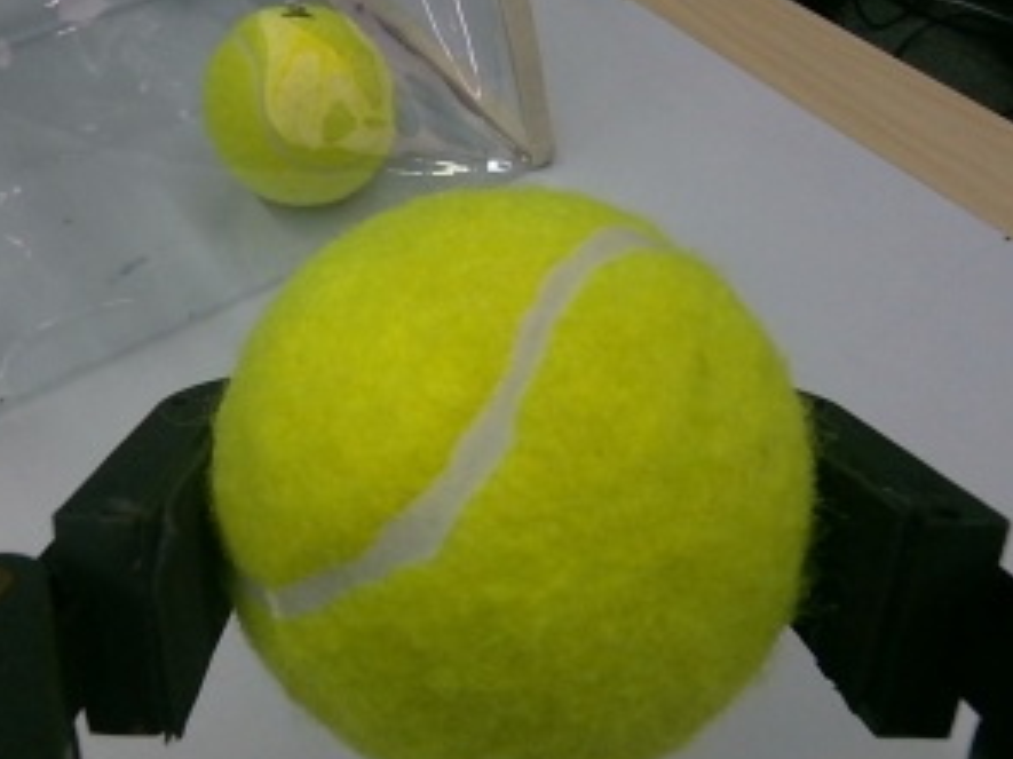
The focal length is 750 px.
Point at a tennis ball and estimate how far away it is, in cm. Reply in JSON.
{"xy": [513, 461], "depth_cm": 6.0}
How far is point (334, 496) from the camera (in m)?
0.063
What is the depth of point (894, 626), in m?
0.070
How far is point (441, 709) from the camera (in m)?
0.063
